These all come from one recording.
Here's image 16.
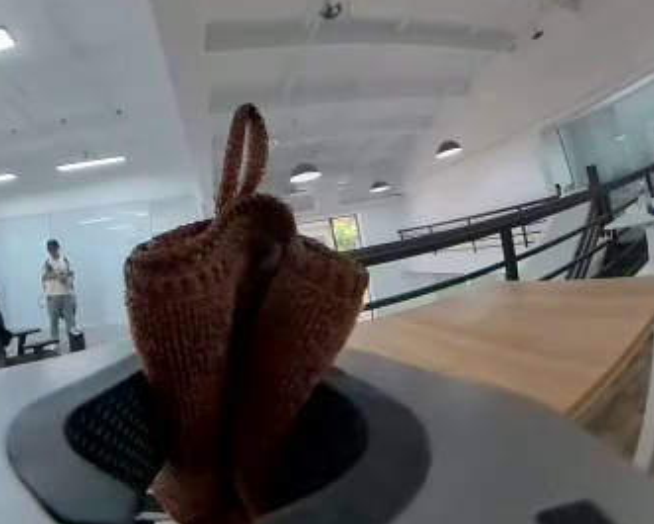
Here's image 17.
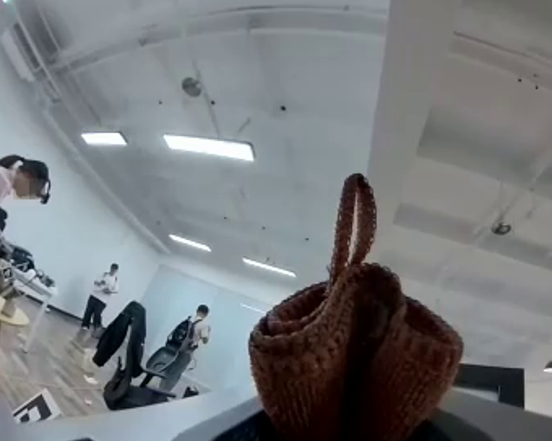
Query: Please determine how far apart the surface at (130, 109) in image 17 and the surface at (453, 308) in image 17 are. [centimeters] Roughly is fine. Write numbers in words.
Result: Seven hundred ninety-four centimetres.
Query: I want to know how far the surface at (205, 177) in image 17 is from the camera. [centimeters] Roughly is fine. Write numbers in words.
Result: Five hundred six centimetres.
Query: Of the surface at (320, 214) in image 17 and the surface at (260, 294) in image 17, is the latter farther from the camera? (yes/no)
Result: Yes.
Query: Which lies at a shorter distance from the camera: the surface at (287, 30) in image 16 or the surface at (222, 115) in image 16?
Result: The surface at (287, 30) in image 16.
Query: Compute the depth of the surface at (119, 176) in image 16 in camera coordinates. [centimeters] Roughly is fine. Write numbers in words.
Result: Five hundred eighteen centimetres.
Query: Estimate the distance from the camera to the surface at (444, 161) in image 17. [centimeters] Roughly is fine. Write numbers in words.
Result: Two hundred twenty-nine centimetres.
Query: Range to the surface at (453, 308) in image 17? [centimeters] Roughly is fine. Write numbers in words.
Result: Four hundred fifty-seven centimetres.
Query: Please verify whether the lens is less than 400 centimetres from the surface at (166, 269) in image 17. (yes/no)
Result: No.
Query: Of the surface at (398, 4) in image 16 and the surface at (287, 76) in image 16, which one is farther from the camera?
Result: The surface at (287, 76) in image 16.
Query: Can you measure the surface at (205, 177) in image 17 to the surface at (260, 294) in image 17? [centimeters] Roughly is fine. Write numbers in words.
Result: Three hundred forty-two centimetres.
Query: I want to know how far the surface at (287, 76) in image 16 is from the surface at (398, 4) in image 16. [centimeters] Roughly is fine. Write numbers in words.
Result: One hundred ninety-eight centimetres.
